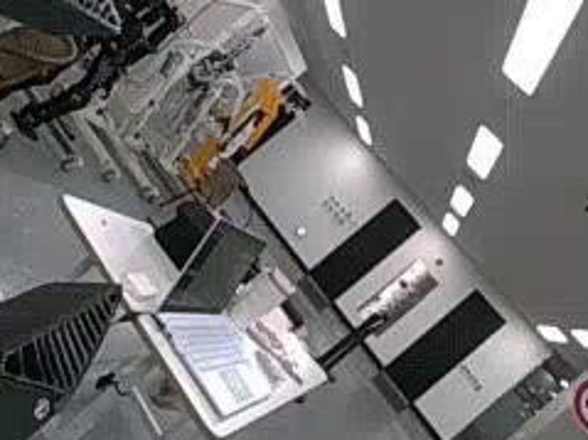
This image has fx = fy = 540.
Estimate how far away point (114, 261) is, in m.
1.105
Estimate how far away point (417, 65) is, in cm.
519.2
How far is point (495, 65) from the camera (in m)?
3.878
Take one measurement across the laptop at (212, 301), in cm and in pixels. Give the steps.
Physical size ≈ 34.2 cm
Edges: (209, 232), (218, 411)
Apparent size = √((218 − 209)² + (411 − 232)²) = 179 px
